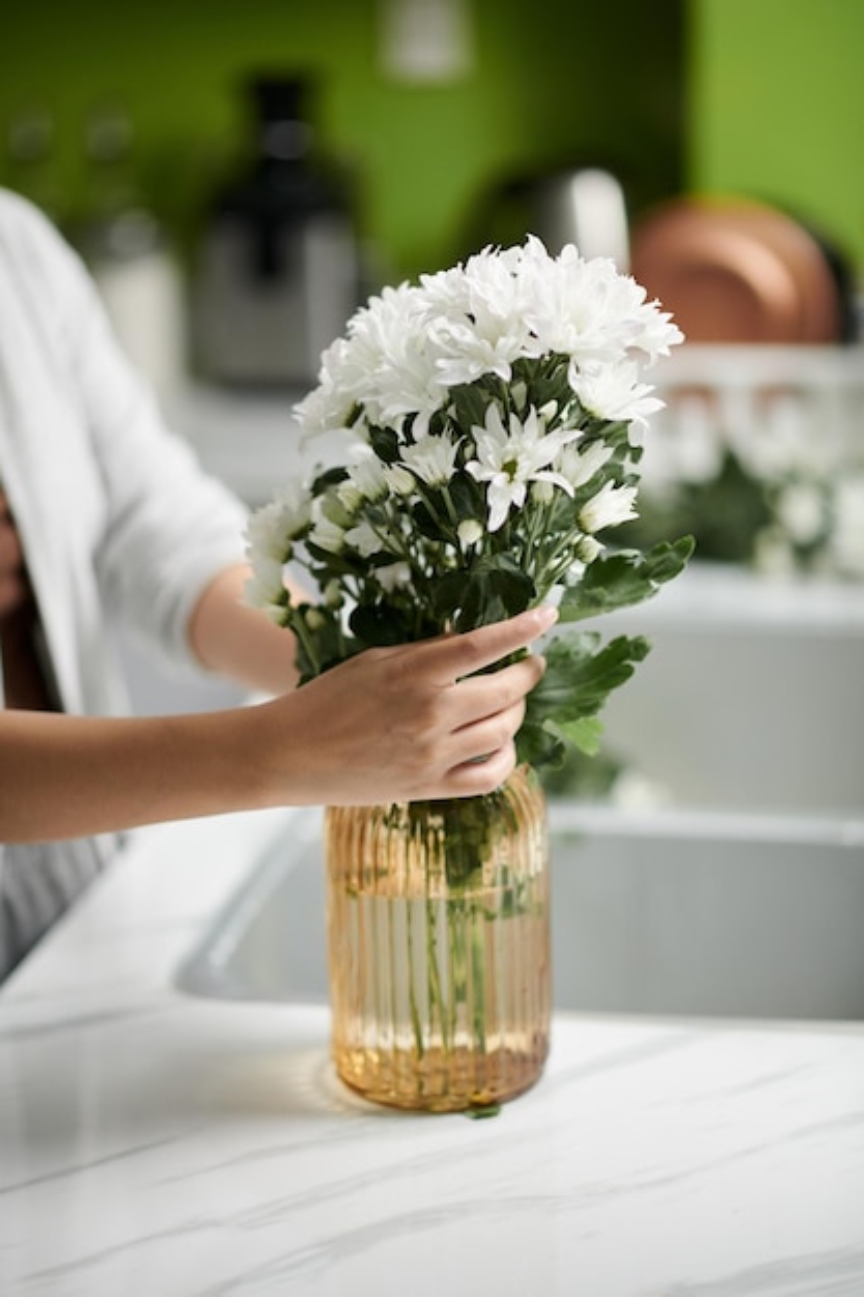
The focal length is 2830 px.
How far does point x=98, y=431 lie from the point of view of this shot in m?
about 2.22 m
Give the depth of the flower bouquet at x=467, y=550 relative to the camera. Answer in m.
about 1.57 m
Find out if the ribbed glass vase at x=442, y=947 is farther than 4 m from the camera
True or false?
false
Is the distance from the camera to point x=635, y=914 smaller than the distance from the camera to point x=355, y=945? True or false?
false
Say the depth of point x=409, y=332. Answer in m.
about 1.53 m
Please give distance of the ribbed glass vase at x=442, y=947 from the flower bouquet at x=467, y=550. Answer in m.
about 0.23 m
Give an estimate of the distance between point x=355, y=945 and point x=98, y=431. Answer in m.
about 0.70 m
